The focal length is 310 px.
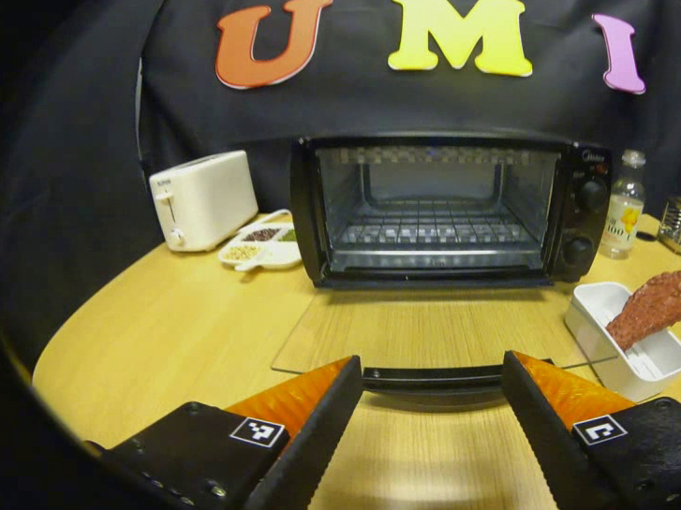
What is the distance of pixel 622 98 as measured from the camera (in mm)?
378

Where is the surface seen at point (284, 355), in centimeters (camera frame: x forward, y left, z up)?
(27.4, 6.0, -10.8)

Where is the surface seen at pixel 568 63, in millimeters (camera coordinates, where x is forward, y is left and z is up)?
(393, -472, 507)

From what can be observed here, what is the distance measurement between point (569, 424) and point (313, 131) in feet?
2.19

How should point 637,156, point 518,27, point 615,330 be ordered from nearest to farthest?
point 615,330
point 637,156
point 518,27

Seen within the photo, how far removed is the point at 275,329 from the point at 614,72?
908mm

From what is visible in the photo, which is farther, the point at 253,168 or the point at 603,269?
the point at 253,168

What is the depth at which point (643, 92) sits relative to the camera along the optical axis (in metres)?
0.34

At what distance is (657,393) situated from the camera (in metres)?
0.10

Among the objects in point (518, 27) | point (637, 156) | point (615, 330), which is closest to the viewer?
point (615, 330)

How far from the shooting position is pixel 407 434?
0.18 m

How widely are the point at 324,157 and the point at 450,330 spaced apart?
0.743ft

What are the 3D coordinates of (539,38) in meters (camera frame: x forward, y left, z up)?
(0.390, -0.395, 0.566)

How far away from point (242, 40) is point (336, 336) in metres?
0.76

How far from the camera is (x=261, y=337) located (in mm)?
301

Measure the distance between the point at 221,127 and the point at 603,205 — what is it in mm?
768

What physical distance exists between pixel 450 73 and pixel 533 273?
50.7 cm

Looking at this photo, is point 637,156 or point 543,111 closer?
point 637,156

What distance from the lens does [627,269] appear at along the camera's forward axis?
0.903 ft

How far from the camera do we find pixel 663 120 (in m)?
0.35

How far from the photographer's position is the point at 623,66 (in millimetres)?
329

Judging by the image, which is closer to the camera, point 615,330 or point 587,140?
point 615,330

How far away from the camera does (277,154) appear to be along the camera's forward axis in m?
0.64
